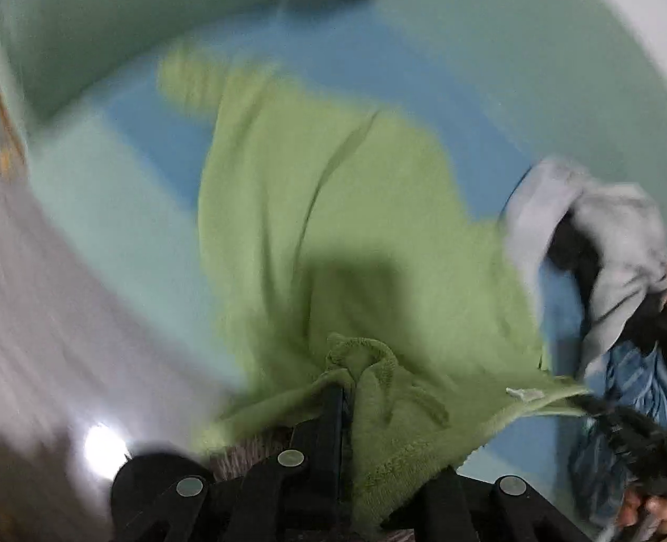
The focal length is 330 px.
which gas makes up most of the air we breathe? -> nitrogen
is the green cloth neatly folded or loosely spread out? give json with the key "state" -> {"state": "loosely spread out"}
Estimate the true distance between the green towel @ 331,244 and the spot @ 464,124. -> Roughly 31.8 cm.
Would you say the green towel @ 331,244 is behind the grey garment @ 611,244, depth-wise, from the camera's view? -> No.
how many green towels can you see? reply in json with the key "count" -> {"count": 1}
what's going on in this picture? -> black grippers are holding a green towel over a blue and pale green surface, with a pile of grey, black and denim-blue clothes off to the right.
